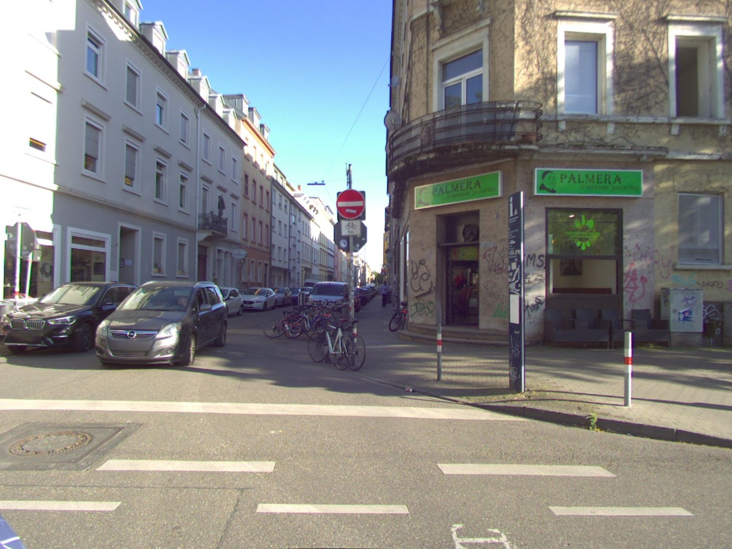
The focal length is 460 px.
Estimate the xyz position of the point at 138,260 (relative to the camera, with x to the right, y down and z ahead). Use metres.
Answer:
(-10.31, -0.62, 20.01)

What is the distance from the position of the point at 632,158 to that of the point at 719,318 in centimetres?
415

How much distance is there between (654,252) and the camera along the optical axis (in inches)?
434

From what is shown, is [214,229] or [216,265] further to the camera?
[216,265]

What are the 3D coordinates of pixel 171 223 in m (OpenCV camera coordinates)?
(-10.04, -2.57, 22.92)

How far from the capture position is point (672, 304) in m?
10.8

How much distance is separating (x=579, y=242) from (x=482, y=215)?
11.2 ft

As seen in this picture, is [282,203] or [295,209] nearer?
[282,203]

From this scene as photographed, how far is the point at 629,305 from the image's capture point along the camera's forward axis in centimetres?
1090

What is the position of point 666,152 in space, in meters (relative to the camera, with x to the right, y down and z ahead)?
(6.77, -2.69, 10.82)

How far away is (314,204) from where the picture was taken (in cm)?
7864

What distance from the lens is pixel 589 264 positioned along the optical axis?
42.0 ft

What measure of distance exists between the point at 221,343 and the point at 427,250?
591 cm

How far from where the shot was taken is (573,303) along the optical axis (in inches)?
424

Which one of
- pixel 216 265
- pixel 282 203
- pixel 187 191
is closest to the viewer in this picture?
pixel 187 191

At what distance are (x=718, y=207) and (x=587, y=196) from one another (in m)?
3.37

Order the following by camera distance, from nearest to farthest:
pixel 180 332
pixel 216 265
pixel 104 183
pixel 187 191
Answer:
pixel 180 332 < pixel 104 183 < pixel 187 191 < pixel 216 265

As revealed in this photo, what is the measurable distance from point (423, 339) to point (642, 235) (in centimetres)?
556

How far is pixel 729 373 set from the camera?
27.8 ft

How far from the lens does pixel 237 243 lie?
32321mm

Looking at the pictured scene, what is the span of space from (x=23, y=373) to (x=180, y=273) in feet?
56.0

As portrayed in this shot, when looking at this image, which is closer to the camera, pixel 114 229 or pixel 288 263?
pixel 114 229

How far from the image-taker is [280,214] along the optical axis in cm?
4724
